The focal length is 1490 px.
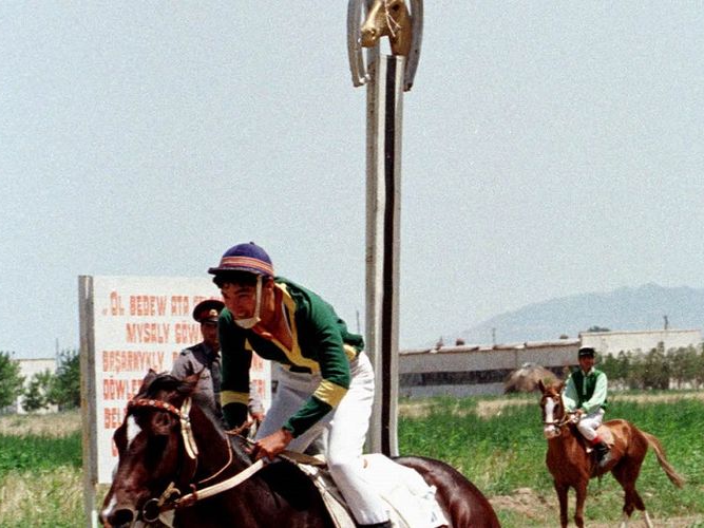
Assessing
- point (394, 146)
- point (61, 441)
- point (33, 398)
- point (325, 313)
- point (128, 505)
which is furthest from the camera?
point (33, 398)

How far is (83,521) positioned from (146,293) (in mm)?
3859

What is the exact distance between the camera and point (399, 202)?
1139 centimetres

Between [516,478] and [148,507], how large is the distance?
1764 cm

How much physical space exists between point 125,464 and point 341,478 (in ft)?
4.63

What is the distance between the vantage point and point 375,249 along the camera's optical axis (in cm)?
1123

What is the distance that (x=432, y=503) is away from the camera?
304 inches

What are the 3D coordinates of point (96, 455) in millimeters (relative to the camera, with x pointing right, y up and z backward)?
(-2006, -1504, -11729)

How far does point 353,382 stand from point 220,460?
1.17 metres

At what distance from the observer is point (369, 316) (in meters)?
11.3

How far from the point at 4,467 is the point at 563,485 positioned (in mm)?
9278

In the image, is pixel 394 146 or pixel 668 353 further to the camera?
pixel 668 353

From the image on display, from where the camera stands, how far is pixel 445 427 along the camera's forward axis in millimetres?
30718

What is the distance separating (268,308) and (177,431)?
0.91 metres

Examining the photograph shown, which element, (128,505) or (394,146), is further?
(394,146)

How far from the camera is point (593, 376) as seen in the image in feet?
65.7

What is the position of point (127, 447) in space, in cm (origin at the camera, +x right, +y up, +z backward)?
(-92, -75, -609)

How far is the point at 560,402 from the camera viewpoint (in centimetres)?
1945

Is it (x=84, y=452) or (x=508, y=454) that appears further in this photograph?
(x=508, y=454)

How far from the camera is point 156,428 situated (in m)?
6.14

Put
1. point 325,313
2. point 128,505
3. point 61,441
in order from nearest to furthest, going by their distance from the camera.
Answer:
point 128,505, point 325,313, point 61,441

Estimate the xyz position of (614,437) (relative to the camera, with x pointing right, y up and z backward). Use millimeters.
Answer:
(3593, -2374, -20360)

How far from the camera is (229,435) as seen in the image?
22.4 feet
